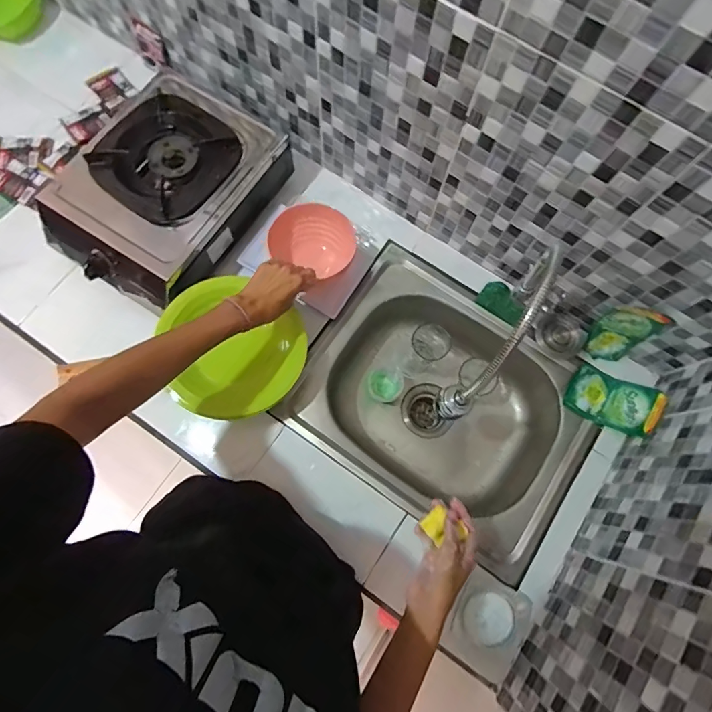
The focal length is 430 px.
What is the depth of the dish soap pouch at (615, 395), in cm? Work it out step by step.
Opposite edges: (567, 384), (660, 419)
Real span ≈ 17.1 cm
Span in the image = √((660 - 567)² + (419 - 384)²) = 99 px
Distance from the camera = focal length · real span / span in the image = 430 · 17.1 / 99 = 74.3 cm
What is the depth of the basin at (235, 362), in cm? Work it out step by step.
Opposite edges: (153, 333), (307, 333)
Real span ≈ 24.7 cm
Span in the image = 307 - 153 = 154 px
Distance from the camera = focal length · real span / span in the image = 430 · 24.7 / 154 = 69.0 cm
